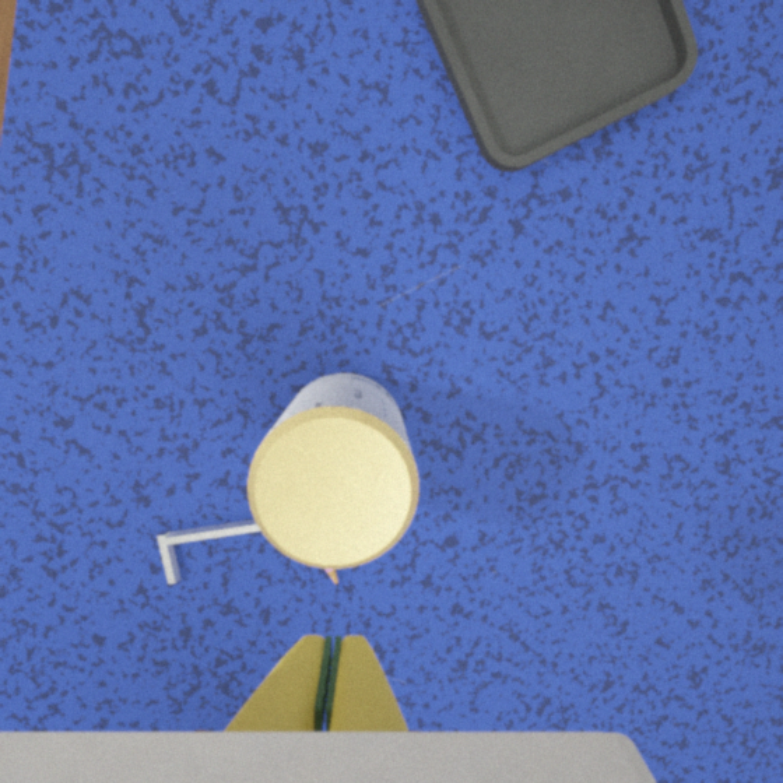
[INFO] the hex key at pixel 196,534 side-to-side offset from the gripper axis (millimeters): left: 104
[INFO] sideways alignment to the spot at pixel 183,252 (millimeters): left: 103
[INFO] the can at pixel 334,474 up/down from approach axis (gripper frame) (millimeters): up: 18
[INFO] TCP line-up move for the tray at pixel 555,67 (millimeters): right: 114 and up: 223
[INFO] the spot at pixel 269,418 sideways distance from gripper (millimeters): left: 57
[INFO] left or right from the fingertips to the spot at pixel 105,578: left
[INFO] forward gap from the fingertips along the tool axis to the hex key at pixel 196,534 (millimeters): 188
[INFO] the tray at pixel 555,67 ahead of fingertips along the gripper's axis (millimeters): 194
